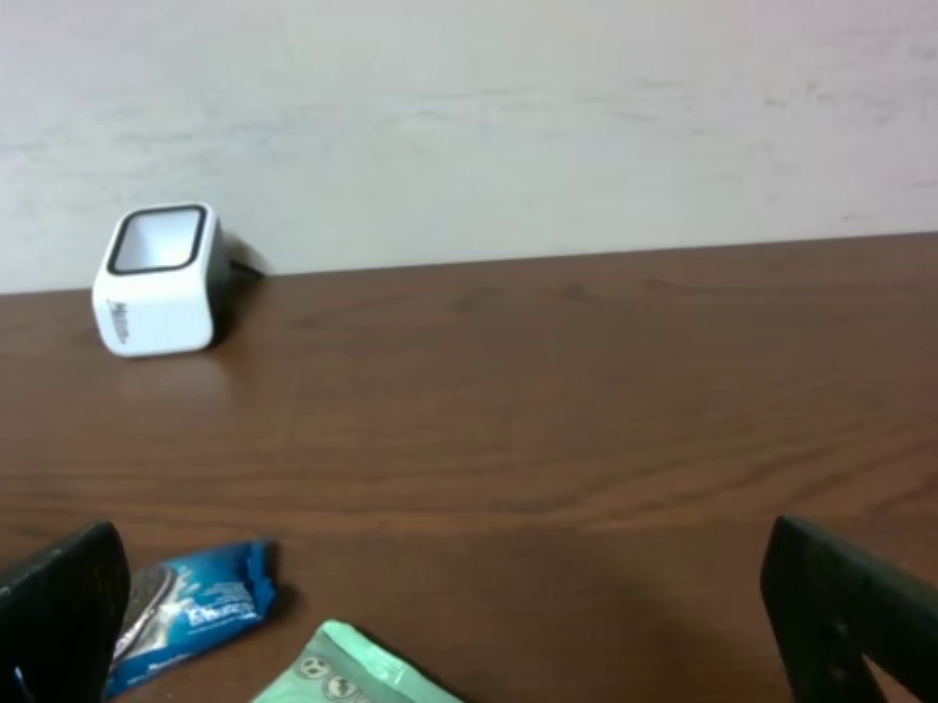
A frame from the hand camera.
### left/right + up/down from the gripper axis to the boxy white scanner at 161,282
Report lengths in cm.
Left: 21.2 centimeters, then down: 8.3 centimeters

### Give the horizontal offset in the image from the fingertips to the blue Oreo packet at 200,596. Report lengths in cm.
Left: 10.0 centimeters

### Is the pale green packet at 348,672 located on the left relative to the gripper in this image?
Yep

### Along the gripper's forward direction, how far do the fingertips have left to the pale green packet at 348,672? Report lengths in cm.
About 9.9 centimeters

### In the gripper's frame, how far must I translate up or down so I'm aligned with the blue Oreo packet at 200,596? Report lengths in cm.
Down: 13.4 centimeters

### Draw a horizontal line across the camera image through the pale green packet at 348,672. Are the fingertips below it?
Nope

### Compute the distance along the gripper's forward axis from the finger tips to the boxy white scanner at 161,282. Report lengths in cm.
About 38.6 centimeters

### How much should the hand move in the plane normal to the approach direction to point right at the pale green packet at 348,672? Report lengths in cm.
Left: 3.5 centimeters, then down: 14.6 centimeters

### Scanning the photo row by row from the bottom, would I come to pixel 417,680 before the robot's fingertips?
Yep

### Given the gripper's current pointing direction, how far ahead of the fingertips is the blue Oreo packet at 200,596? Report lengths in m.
About 0.126 meters

